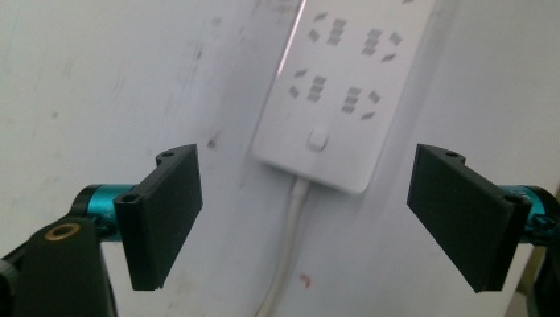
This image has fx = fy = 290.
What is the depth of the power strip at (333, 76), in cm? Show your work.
Physical span ~ 8.5 cm
Edges: (283, 58), (397, 99)
Span in the image = sqrt((397 - 283)**2 + (99 - 58)**2) = 121 px
Distance = focal length * physical span / span in the image = 290 * 8.5 / 121 = 20.4 cm
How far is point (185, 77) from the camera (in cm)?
24.6
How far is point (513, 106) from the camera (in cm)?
21.4
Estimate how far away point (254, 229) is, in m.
0.23
